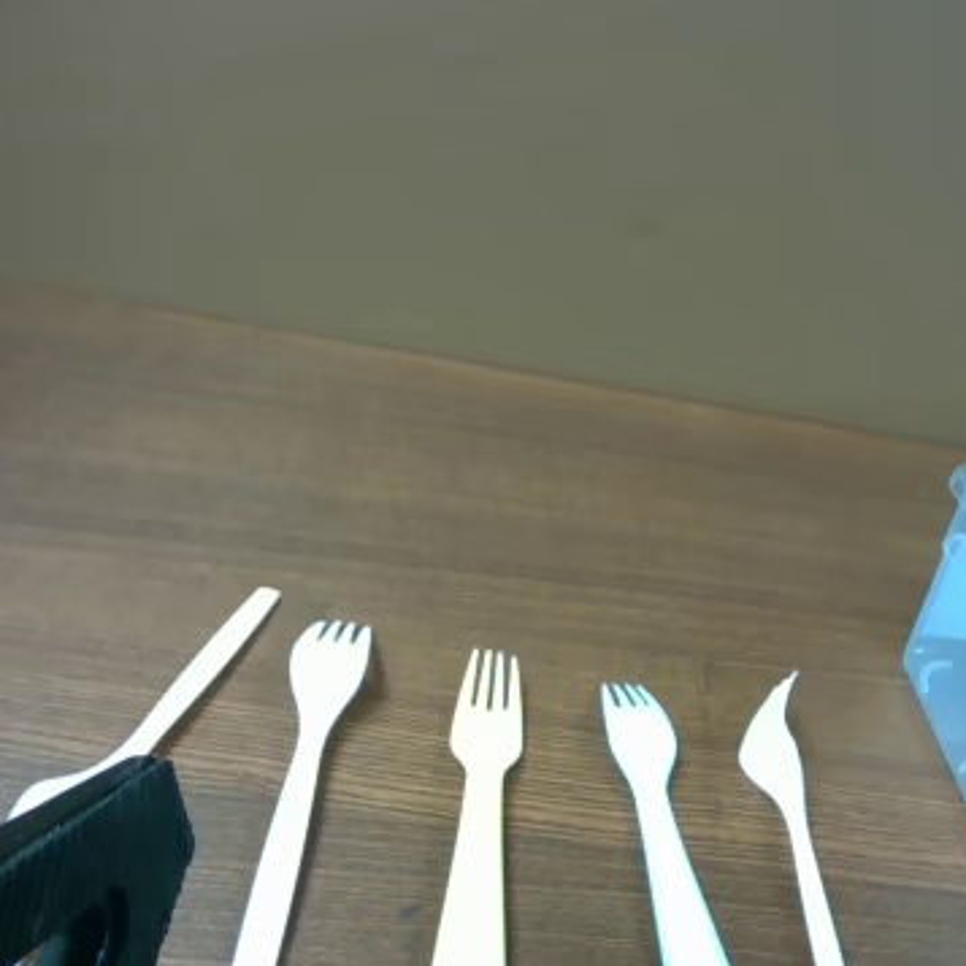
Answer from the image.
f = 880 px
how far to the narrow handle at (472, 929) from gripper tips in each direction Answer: Left 3.9 cm, down 15.8 cm, forward 10.4 cm
